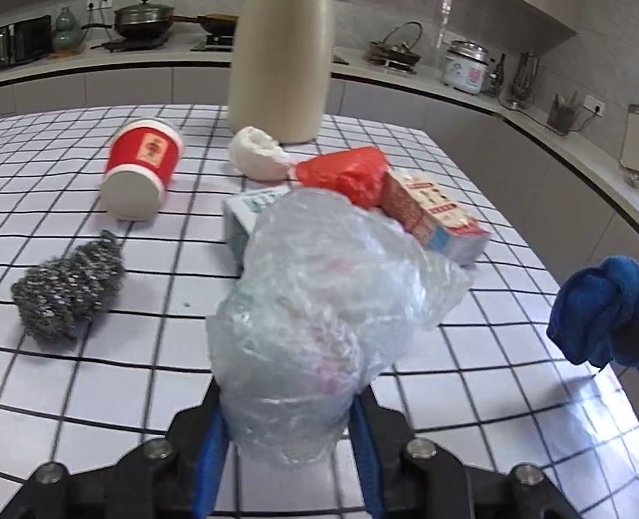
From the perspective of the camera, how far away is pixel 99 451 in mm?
133

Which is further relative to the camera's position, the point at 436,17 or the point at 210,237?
the point at 436,17

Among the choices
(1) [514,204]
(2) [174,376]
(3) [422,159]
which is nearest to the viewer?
(2) [174,376]

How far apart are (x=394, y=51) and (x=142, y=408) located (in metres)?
2.010

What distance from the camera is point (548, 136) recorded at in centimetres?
141.3

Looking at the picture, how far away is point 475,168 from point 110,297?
205.7cm

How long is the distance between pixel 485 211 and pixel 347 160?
20.4 cm

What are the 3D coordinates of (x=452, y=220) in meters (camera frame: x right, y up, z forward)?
(0.114, 0.034, 0.302)

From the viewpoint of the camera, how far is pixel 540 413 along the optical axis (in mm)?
196

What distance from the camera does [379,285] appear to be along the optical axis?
0.088 m

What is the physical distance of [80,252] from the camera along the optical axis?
183 millimetres

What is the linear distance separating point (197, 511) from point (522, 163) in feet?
6.167

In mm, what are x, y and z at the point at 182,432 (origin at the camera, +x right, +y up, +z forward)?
(-33, -42, 79)

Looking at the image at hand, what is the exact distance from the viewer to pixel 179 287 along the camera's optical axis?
0.229 m

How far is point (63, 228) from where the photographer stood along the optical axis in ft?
0.840

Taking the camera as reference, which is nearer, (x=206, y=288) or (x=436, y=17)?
(x=206, y=288)

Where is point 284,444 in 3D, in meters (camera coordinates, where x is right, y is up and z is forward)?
(-0.008, -0.046, 0.084)

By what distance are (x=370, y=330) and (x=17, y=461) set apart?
6.94 inches

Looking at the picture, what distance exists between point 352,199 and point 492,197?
5.769 feet

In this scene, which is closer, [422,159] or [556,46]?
[422,159]

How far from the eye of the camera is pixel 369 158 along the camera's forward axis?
1.106 feet

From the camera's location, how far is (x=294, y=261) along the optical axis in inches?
3.33

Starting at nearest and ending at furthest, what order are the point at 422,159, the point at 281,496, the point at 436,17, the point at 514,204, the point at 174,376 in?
1. the point at 281,496
2. the point at 174,376
3. the point at 422,159
4. the point at 514,204
5. the point at 436,17
